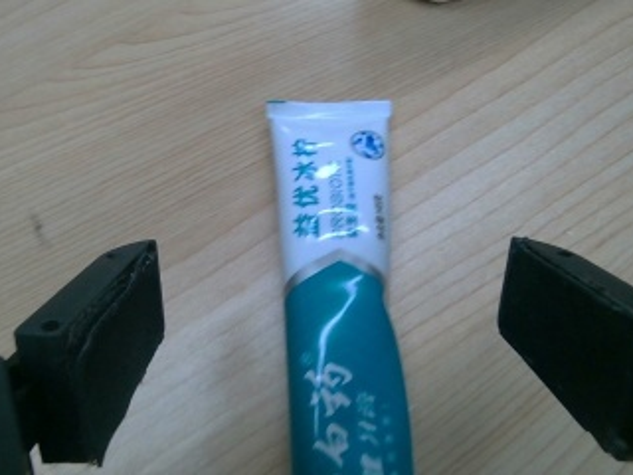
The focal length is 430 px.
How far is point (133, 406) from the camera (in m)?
0.14
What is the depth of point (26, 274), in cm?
15.5
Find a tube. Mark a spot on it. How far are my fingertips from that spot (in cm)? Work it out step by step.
Where the fingertips would meet: at (323, 266), depth ≈ 11.4 cm
Tube: at (349, 410), depth ≈ 11.3 cm
Forward = object depth - fingertip depth = 11.3 - 11.4 = -0.1 cm
Right of the fingertips ≈ 0.7 cm
Down from the fingertips ≈ 3.8 cm
Distance = sqrt(forward^2 + right^2 + down^2) = sqrt((-0.1)^2 + 0.7^2 + 3.8^2) = 3.9 cm
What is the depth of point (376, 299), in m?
0.13
